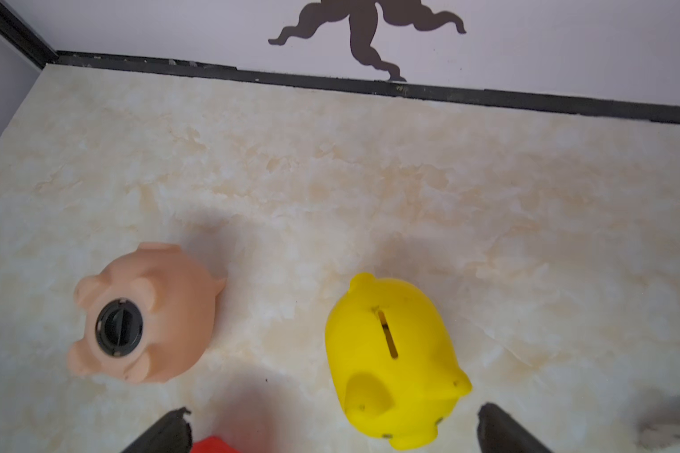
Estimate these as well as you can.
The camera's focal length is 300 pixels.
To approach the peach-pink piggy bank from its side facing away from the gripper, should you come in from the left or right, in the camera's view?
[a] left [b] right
[a]
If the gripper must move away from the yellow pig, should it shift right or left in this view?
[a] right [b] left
[b]
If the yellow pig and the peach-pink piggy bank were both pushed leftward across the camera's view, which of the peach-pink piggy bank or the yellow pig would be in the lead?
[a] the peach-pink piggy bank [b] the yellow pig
[a]
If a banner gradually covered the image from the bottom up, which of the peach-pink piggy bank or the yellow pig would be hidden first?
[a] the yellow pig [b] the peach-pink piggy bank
[a]
